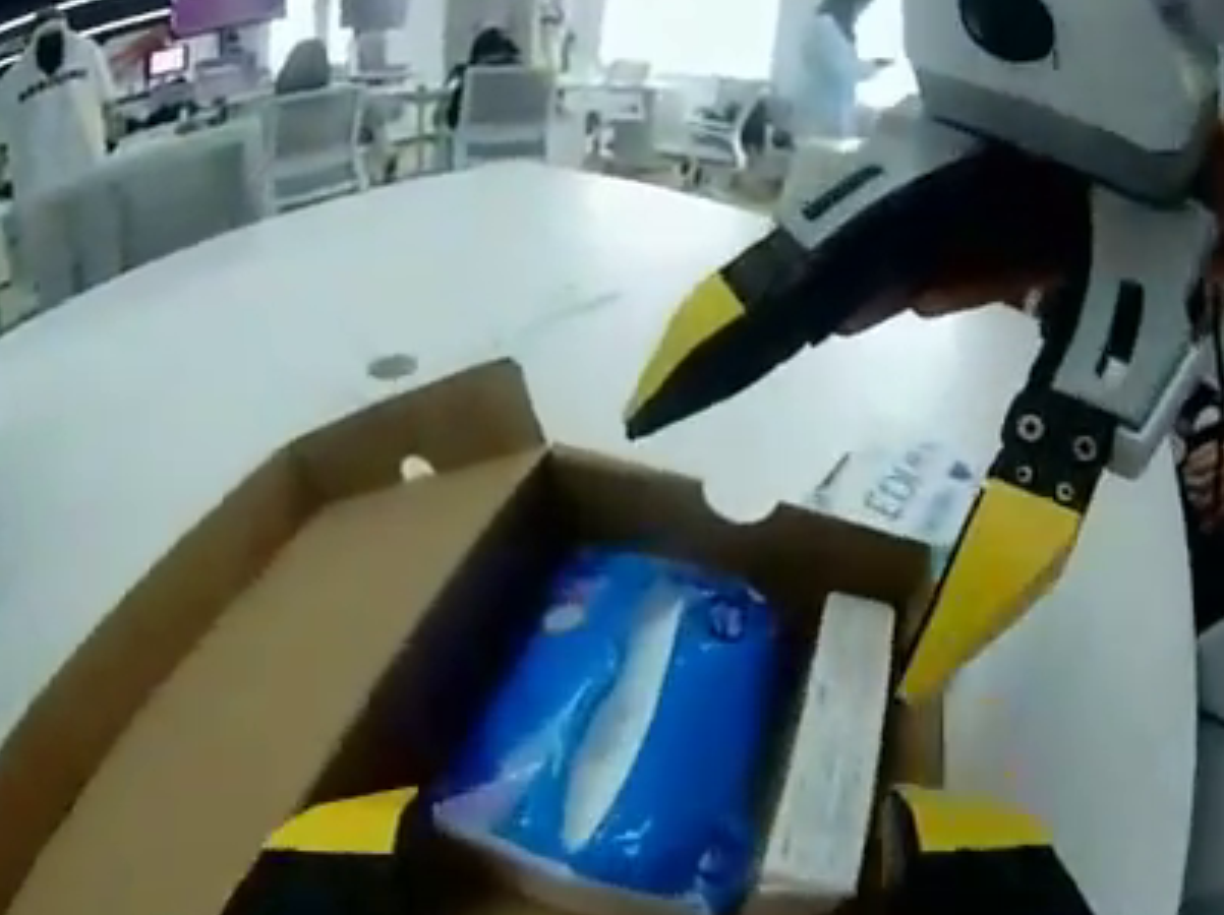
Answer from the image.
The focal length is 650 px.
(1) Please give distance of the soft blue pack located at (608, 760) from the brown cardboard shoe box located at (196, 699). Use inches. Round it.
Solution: 7 inches.
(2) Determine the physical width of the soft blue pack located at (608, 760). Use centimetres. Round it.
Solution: 9 centimetres.
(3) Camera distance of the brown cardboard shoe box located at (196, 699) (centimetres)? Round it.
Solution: 20 centimetres.
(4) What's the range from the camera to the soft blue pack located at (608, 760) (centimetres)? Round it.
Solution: 18 centimetres.
